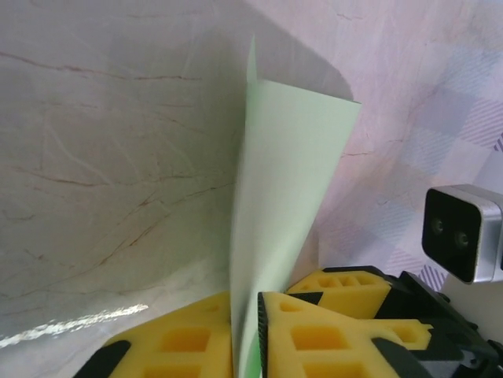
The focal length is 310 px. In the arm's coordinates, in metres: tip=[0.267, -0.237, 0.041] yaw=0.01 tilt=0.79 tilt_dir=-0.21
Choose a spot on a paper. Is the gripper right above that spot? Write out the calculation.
Paper: pixel (297, 129)
Going straight down, the gripper lands at: (198, 262)
Error right in the picture ~ 0.044 m
Error up in the picture ~ 0.037 m
Picture right, in the arm's axes = (cos(yaw), sin(yaw)) = (cos(0.01), sin(0.01)) = (1.000, 0.010)
Picture up, in the arm's axes = (-sin(yaw), cos(yaw)) = (-0.010, 1.000)
Move = error right * picture right + error up * picture up = 0.044 * (1.000, 0.010) + 0.037 * (-0.010, 1.000) = (0.044, 0.037) m
New position = tip + move = (0.267, -0.237) + (0.044, 0.037) = (0.311, -0.200) m
Length of the move = sqrt(0.044**2 + 0.037**2) = 0.057 m
Lined up (within 0.02 m)? 0.057 >= 0.02, so no
